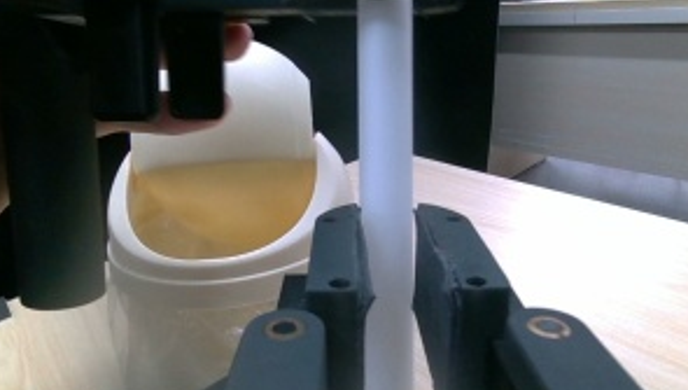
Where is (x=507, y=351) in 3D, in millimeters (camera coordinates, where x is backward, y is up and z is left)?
(-71, -22, -23)

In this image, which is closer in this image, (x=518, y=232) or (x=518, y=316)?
(x=518, y=316)

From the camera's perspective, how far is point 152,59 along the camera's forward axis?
125mm

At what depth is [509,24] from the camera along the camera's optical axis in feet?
5.454

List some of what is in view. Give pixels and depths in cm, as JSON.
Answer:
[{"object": "white bin", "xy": [201, 276], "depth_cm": 21.8}]

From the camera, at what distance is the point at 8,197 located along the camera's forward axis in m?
0.171

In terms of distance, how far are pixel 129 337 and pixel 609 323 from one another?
318 mm

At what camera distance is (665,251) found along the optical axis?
432 millimetres

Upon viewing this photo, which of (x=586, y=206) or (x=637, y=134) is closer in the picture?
(x=586, y=206)

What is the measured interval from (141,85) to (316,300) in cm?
7.8

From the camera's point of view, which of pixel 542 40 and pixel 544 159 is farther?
pixel 544 159

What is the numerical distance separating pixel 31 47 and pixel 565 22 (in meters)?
1.628

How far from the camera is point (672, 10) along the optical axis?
1.294 meters

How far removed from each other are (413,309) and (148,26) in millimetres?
90

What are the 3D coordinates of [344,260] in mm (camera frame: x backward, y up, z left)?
(-85, -11, 0)

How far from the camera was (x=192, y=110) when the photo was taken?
15.3 centimetres

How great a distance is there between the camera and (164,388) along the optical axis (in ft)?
0.802

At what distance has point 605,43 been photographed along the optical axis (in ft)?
4.765
